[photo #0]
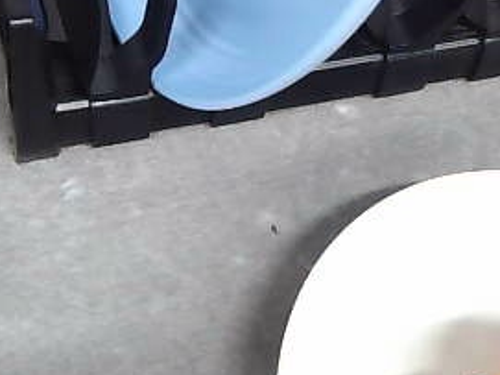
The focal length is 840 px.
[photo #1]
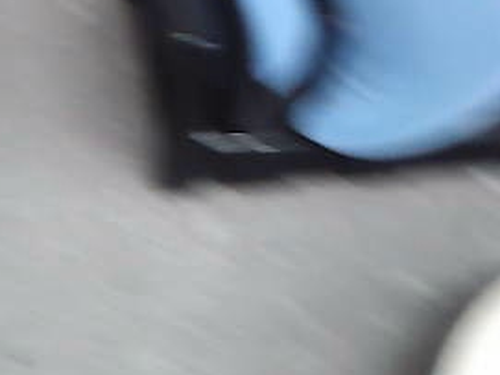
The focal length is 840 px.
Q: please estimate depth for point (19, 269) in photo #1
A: roughly 288 mm
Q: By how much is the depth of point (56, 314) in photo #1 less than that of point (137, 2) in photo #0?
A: 50 mm
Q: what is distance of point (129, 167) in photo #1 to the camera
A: roughly 325 mm
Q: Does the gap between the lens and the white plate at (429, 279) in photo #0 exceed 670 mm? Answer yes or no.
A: no
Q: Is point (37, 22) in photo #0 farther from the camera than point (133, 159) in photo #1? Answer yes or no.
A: no
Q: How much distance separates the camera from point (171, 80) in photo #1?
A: roughly 282 mm
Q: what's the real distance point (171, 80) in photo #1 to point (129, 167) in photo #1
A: roughly 55 mm
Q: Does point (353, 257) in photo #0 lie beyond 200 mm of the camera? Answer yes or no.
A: yes
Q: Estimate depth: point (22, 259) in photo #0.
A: roughly 306 mm
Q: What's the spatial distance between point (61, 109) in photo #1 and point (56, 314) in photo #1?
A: roughly 93 mm
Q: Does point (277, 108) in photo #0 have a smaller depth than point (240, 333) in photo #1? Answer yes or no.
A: no
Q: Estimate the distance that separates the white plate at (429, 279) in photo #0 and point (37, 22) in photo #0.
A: roughly 175 mm
